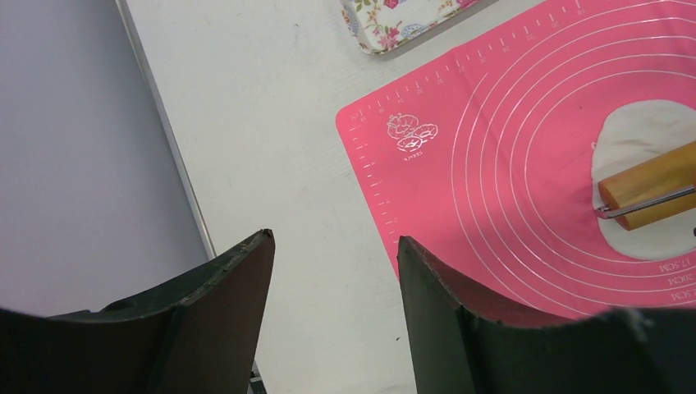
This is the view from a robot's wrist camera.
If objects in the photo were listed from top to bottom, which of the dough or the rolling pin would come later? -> the rolling pin
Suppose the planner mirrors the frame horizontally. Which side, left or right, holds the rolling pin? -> left
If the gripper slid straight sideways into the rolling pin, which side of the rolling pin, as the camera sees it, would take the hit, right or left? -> left
